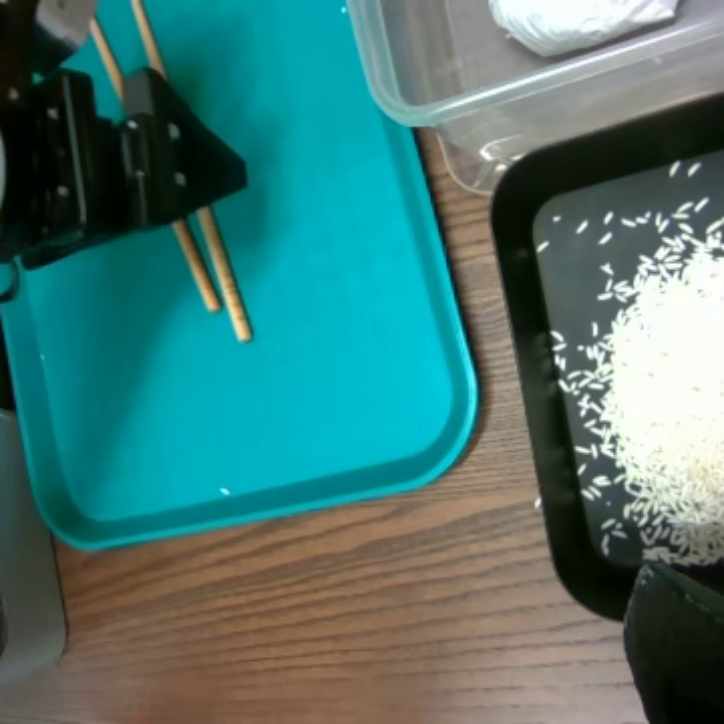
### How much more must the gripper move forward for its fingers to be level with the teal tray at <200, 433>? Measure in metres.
0.261 metres or so.

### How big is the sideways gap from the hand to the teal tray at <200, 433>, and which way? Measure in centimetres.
Estimate: 6.8 centimetres left.

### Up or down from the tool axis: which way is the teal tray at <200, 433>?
Go down.

